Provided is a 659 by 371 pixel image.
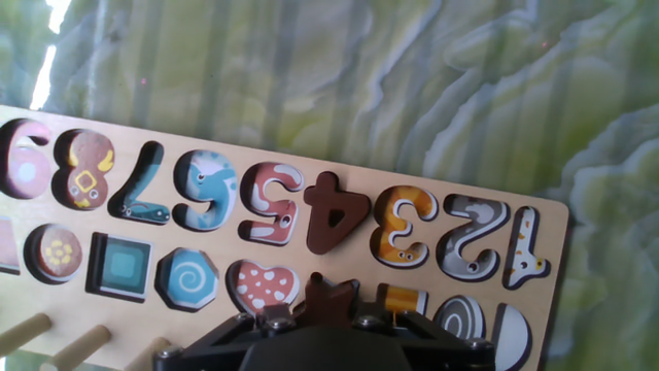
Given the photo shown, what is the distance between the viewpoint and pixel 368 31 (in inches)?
10.57

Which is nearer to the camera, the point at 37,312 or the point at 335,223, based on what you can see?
the point at 335,223

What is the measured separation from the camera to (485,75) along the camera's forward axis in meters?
0.266

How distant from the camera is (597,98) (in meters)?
0.263

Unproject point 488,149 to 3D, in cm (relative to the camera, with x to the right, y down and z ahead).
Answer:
(9.0, -1.8, 26.8)

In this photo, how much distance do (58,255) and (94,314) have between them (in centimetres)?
4.2

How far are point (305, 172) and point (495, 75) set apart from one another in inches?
4.80

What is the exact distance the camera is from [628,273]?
0.267m

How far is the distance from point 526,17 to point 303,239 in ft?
0.586

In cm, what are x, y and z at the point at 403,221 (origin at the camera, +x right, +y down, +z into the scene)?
(4.1, 2.3, 27.0)

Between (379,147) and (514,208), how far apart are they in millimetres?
84

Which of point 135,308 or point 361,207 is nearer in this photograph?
point 361,207

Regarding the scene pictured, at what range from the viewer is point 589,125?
26.4 cm

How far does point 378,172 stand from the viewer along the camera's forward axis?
0.266 m

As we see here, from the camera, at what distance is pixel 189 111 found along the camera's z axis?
27.8cm

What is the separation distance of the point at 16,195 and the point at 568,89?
1.084ft

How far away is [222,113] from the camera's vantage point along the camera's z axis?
0.908 feet

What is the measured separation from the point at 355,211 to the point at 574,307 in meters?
0.139

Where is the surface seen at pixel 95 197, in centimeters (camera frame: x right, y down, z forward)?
(-14.3, 1.0, 28.1)

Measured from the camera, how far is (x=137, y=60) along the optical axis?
10.95 inches
